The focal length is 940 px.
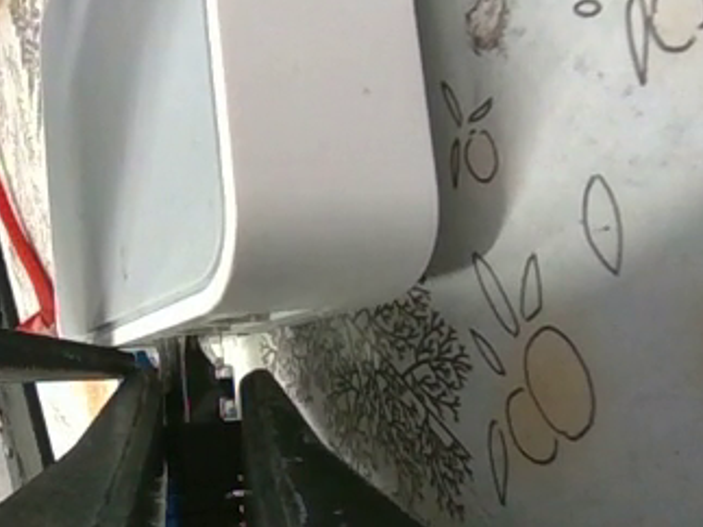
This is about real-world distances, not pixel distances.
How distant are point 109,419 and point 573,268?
0.187ft

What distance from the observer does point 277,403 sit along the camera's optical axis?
0.396 feet

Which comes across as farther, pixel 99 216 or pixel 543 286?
pixel 99 216

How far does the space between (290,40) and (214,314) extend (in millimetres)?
29

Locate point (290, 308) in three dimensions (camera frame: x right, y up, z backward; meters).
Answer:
(-0.007, -0.005, -0.100)

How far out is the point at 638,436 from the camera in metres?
0.09

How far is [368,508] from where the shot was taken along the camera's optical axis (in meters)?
0.09

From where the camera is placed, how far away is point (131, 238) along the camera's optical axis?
122mm

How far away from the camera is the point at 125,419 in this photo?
11.2cm

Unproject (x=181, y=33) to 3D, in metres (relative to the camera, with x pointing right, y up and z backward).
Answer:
(-0.018, 0.025, -0.099)

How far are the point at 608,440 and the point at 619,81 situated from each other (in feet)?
0.11

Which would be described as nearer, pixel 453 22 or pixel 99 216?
pixel 453 22

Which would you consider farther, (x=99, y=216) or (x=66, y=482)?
(x=99, y=216)

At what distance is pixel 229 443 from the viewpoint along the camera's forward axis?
0.428ft

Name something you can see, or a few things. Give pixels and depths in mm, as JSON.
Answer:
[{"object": "dark plug", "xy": [210, 493], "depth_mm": 130}]

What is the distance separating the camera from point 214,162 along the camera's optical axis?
9.2 centimetres

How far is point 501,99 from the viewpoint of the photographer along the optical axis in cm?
9.8

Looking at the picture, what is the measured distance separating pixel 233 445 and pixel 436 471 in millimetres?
29
